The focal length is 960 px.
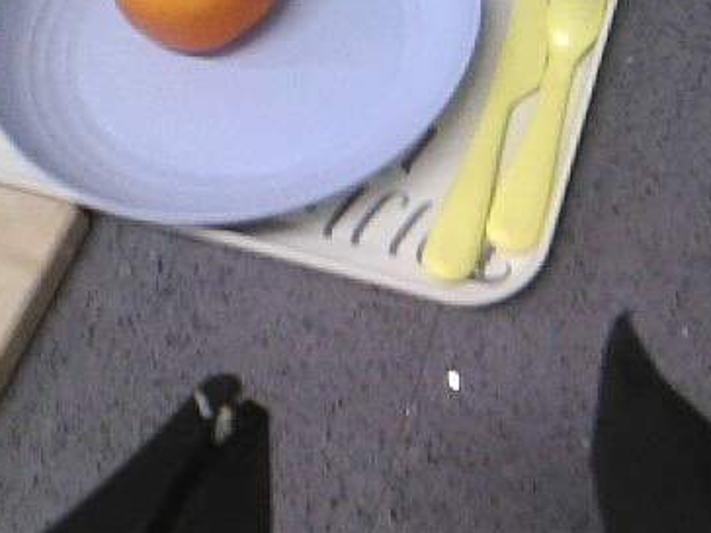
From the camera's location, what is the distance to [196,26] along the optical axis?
406mm

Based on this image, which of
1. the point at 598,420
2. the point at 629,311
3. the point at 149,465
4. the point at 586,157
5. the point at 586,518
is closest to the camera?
the point at 149,465

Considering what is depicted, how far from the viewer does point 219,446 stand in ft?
0.325

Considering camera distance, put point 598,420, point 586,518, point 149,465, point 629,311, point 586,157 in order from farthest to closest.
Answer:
point 586,157 > point 629,311 > point 586,518 > point 598,420 > point 149,465

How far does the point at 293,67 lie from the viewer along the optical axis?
17.22 inches

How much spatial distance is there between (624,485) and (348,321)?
28.3 centimetres

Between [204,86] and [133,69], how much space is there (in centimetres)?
3.5

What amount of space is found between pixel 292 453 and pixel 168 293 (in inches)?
3.32

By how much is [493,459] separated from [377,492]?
44 mm

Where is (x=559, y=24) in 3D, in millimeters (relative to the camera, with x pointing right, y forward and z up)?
(93, 425, 110)

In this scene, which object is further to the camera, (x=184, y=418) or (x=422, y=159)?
(x=422, y=159)

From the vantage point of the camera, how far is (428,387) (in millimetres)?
372

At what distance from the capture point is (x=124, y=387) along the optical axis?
15.15 inches

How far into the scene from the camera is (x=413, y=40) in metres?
0.437

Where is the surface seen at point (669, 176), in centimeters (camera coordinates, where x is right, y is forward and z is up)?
(13.3, 40.1, 3.8)

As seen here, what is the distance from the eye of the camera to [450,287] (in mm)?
383

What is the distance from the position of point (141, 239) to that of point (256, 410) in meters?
0.306

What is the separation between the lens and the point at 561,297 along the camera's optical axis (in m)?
0.383

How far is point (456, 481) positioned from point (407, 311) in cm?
6.8

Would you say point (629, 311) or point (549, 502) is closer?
point (549, 502)

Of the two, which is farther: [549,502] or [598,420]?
[549,502]

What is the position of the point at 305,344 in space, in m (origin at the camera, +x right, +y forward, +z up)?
(-0.019, 0.384, -0.030)

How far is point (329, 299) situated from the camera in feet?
1.282
